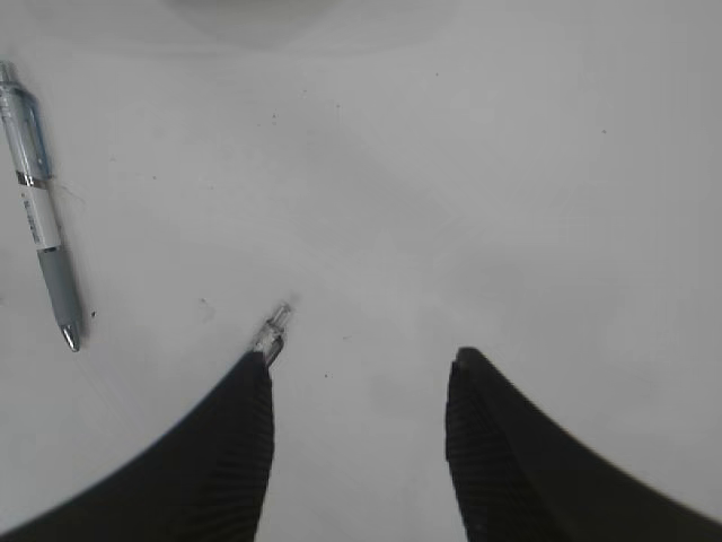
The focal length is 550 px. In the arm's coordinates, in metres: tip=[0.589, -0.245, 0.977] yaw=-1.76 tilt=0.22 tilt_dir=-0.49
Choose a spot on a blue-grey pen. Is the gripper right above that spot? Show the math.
Blue-grey pen: pixel (18, 106)
Spot straight below the gripper: (328, 222)
Offset right in the picture: about -0.151 m
Offset up in the picture: about 0.060 m
Picture right, in the arm's axes = (cos(yaw), sin(yaw)) = (cos(-1.76), sin(-1.76)) = (-0.188, -0.982)
Picture up, in the arm's axes = (-sin(yaw), cos(yaw)) = (0.982, -0.188)
Move = offset right * picture right + offset up * picture up = -0.151 * (-0.188, -0.982) + 0.060 * (0.982, -0.188) = (0.087, 0.137) m
Goal = tip + move = (0.589, -0.245) + (0.087, 0.137) = (0.676, -0.108) m
Distance to move = sqrt(0.087^2 + 0.137^2) = 0.162 m
Lined up (within 0.02 m)? 0.162 >= 0.02, so no
